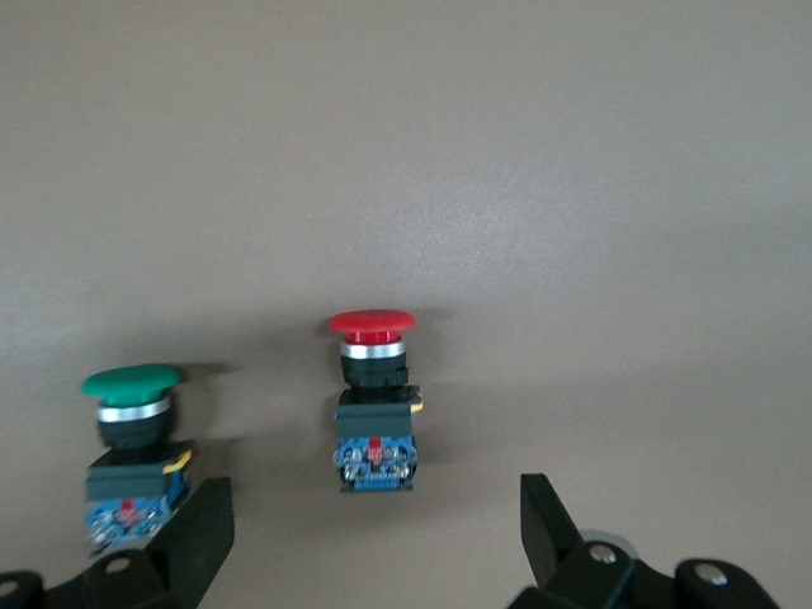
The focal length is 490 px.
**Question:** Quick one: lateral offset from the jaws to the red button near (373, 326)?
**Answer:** 0.4 cm to the left.

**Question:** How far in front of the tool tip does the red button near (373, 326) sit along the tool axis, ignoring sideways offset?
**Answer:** 5.9 cm.

